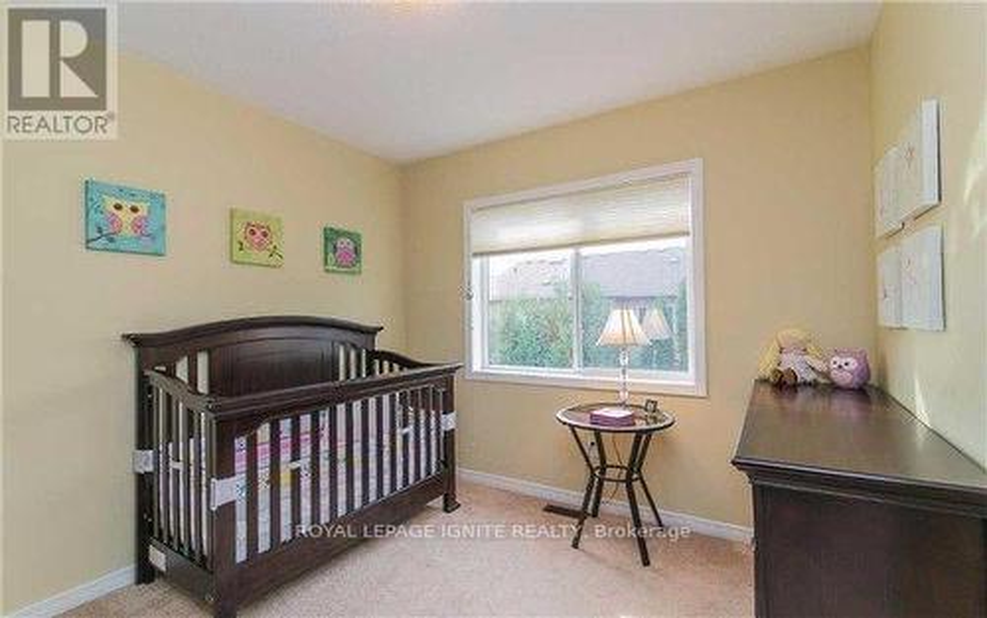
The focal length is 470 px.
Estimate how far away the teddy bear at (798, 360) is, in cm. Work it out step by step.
Edges: (760, 365), (827, 365)
Actual span ≈ 30.0 cm
Apparent span = 827 - 760 = 67 px
Distance from the camera = focal length × actual span / apparent span = 470 × 30.0 / 67 = 210.4 cm
